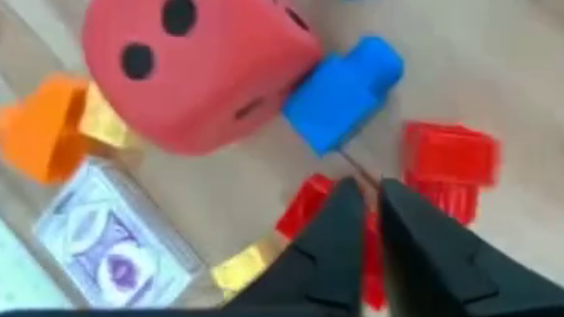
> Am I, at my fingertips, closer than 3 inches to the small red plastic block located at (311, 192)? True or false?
False
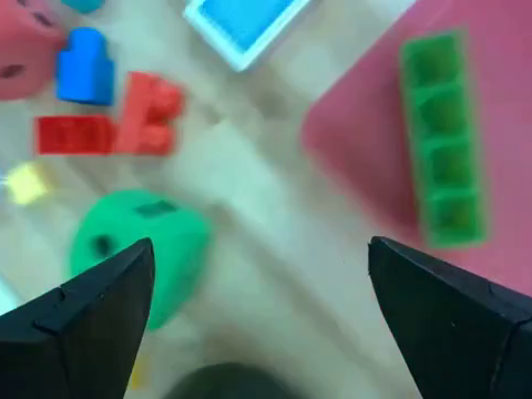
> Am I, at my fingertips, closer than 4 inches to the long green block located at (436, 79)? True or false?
False
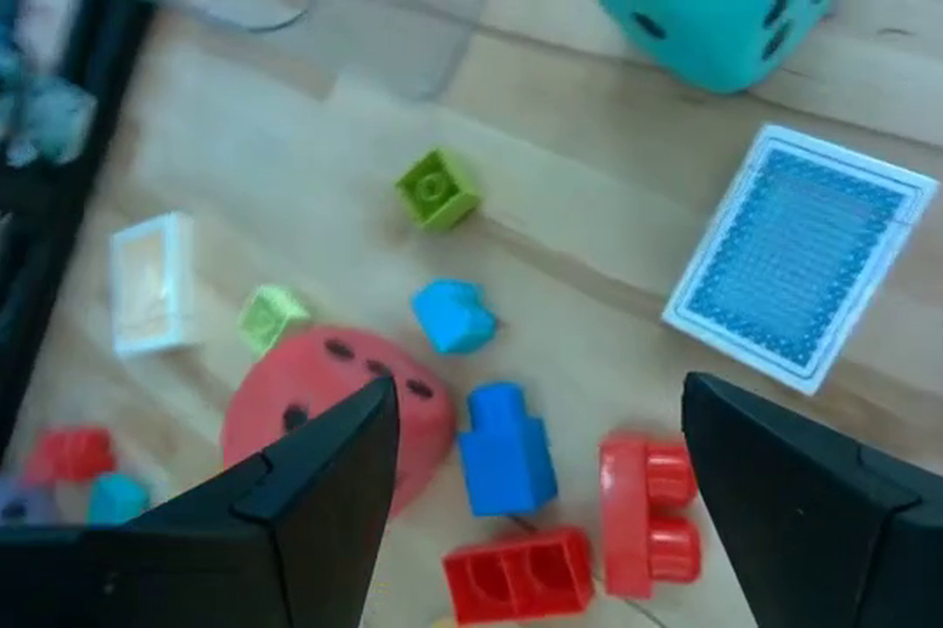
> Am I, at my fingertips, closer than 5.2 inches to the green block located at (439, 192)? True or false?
False
